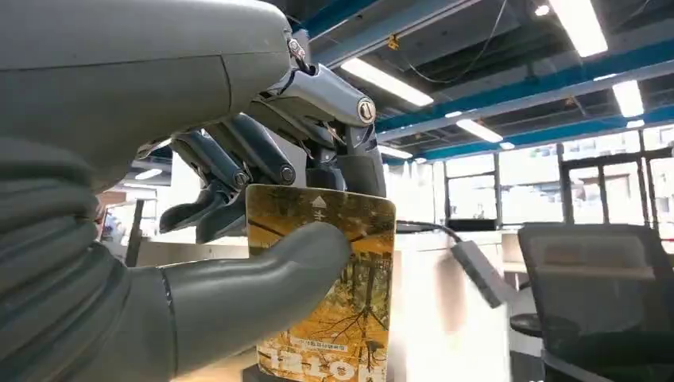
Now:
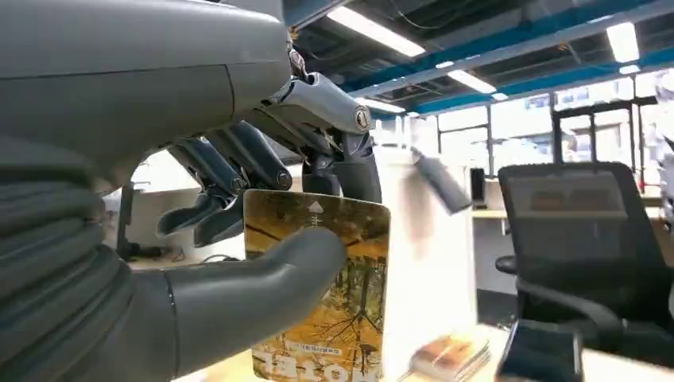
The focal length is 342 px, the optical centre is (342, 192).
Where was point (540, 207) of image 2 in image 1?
[558, 267]
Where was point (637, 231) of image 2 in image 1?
[667, 296]
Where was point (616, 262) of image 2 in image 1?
[645, 331]
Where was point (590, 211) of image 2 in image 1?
[613, 273]
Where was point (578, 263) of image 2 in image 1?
[603, 331]
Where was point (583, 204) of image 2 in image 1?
[604, 265]
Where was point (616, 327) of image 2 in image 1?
out of view
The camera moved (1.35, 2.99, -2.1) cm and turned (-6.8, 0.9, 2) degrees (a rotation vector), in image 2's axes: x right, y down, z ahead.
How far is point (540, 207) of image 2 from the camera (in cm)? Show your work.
Match in image 1: (558, 267)
Lens distortion: small
Corrected for the turn = (558, 267) rotated by (6.8, -0.9, -2) degrees = (549, 218)
Parallax in y = 218 - 207 = 11 px
Pixels from centre = 218 - 192 = 26 px
Depth = (focal length · move down - pixels from centre · move ahead) / parallax = (342 · 2.99 - 26 · (-2.1)) / 11 = (1022.58 - (-54.6)) / 11 = 1077.18 / 11 = 97.9 cm
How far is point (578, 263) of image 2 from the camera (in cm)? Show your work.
Match in image 1: (603, 331)
Lens distortion: small
Corrected for the turn = (603, 331) rotated by (6.8, -0.9, -2) degrees = (589, 276)
Parallax in y = 276 - 263 = 13 px
Pixels from centre = 276 - 192 = 84 px
Depth = (focal length · move down - pixels from centre · move ahead) / parallax = (342 · 2.99 - 84 · (-2.1)) / 13 = (1022.58 - (-176.4)) / 13 = 1198.98 / 13 = 92.2 cm
